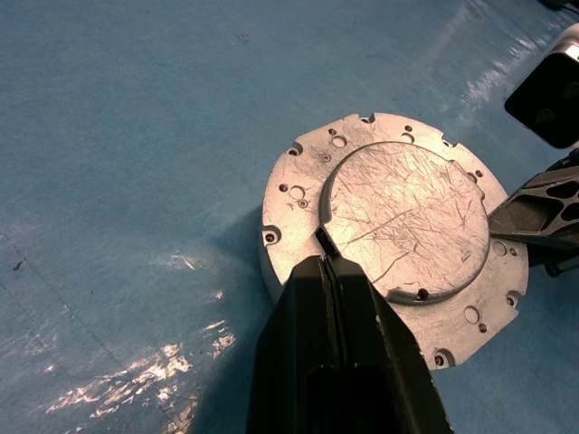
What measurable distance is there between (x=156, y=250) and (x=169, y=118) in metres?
0.067

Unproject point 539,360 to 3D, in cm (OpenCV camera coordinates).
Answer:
(11.4, 6.3, 16.1)

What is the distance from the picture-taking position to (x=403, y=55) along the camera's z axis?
0.932ft

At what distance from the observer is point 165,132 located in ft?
0.511

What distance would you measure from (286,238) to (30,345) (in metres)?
0.078

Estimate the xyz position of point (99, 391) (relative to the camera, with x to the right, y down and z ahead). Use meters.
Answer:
(-0.053, 0.048, 0.099)

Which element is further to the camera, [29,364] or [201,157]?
[201,157]

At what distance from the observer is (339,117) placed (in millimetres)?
207

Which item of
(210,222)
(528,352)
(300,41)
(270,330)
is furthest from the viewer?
(300,41)

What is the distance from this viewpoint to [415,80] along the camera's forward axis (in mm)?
269

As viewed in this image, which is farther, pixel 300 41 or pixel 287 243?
pixel 300 41

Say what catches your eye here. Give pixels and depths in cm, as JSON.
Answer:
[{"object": "lid", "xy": [404, 220], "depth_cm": 11.2}]

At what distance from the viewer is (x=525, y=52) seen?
402 mm

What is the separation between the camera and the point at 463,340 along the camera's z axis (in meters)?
0.104

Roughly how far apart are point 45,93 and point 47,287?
86 mm

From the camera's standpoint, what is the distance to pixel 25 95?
14.1 cm

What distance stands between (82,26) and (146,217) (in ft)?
0.374

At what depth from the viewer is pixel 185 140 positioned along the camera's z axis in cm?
15.7
